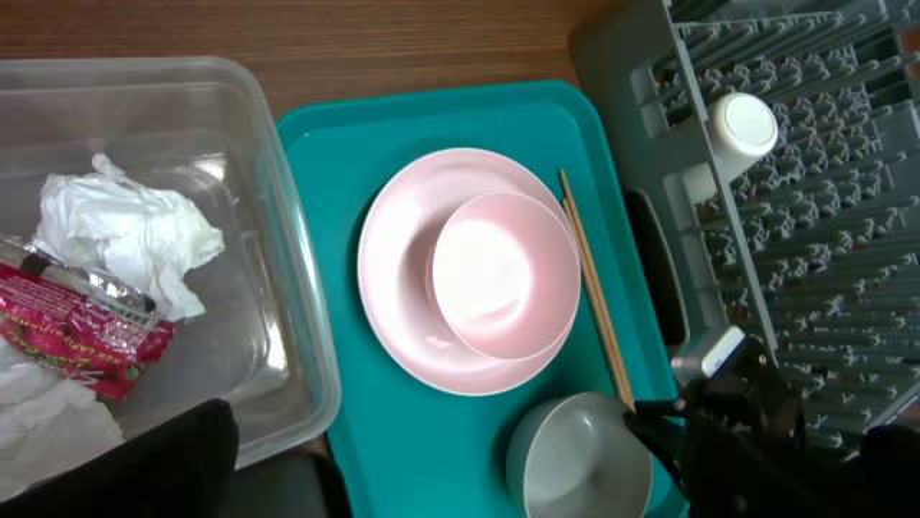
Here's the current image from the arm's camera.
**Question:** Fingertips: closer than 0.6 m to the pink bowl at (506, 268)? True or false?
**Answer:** true

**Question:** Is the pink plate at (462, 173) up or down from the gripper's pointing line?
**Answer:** down

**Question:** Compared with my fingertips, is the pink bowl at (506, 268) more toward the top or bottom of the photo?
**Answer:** top

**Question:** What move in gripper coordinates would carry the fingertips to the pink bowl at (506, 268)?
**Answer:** right by 0.037 m / down by 0.100 m / forward by 0.266 m

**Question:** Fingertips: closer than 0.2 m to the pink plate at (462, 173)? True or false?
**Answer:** false

